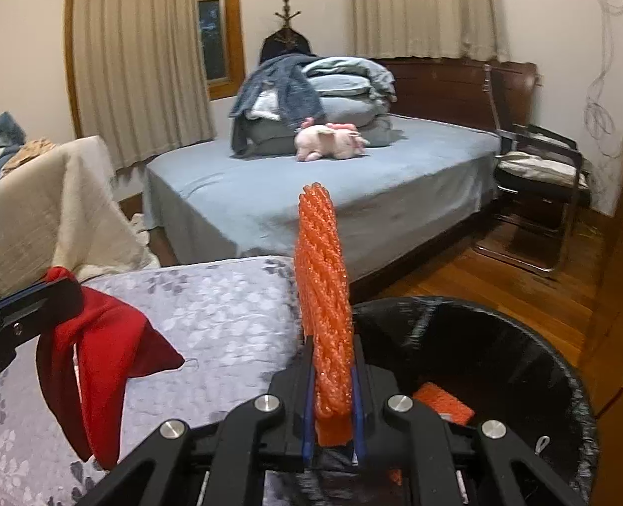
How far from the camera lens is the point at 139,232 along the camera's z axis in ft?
6.53

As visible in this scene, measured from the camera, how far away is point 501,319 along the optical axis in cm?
33.0

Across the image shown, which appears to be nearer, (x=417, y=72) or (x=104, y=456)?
(x=104, y=456)

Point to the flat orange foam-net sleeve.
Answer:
(323, 294)

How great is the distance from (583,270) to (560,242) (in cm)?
26.7

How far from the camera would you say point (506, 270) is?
120.3 centimetres

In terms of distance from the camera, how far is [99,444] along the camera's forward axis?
0.08m

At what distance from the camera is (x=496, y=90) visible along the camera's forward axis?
103.6 centimetres

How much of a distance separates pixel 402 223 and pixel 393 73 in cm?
194.9

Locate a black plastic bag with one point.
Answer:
(519, 343)

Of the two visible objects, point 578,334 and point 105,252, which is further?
point 578,334

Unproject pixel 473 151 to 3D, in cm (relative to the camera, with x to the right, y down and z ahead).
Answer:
(82.8, -54.4, 135.9)

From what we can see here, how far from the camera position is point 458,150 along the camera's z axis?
1327 mm

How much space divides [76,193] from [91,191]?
7.0 centimetres

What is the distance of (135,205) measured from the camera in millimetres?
2346

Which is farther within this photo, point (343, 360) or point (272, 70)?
point (272, 70)

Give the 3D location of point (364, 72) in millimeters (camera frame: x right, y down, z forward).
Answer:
(239, -875, 1265)

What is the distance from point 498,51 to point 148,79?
267.1cm

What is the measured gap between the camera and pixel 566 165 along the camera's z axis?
3.313ft

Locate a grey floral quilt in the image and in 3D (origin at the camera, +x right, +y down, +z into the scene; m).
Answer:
(211, 304), at (-0.152, 0.076, 0.442)
